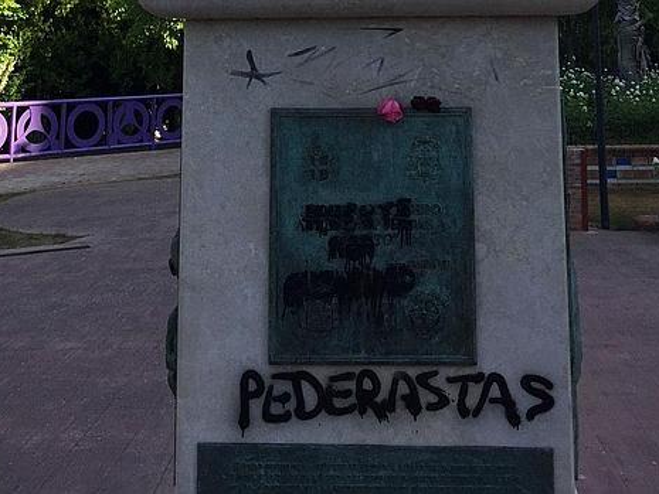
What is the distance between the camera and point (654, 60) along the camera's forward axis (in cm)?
3747

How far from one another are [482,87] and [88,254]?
30.7 feet

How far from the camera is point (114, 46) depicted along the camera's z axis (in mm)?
25433

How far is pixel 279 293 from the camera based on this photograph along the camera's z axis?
3061mm

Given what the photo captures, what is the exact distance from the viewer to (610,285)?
9.43 meters

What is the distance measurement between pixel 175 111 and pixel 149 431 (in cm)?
2171

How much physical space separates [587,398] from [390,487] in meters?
3.14

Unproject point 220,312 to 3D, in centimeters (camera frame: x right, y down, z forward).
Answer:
(-37, 22, 308)

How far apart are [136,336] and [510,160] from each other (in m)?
5.17

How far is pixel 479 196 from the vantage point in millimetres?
3042

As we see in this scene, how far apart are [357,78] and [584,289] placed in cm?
672

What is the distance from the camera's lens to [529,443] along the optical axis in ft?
9.82

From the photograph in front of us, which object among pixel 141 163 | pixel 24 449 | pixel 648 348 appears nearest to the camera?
pixel 24 449

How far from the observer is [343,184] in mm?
3080

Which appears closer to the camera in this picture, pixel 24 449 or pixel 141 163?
pixel 24 449

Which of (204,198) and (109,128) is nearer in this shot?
(204,198)

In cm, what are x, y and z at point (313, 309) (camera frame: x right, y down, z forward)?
(-5, 21, 306)

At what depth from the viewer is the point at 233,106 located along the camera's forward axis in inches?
121

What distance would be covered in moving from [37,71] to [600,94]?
1694cm

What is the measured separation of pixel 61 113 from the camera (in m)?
23.7

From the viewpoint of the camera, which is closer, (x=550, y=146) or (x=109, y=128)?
(x=550, y=146)

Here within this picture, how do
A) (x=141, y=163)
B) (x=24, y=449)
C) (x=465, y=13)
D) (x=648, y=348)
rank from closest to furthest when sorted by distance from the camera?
(x=465, y=13) < (x=24, y=449) < (x=648, y=348) < (x=141, y=163)

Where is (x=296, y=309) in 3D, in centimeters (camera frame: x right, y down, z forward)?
(-11, 21, 306)
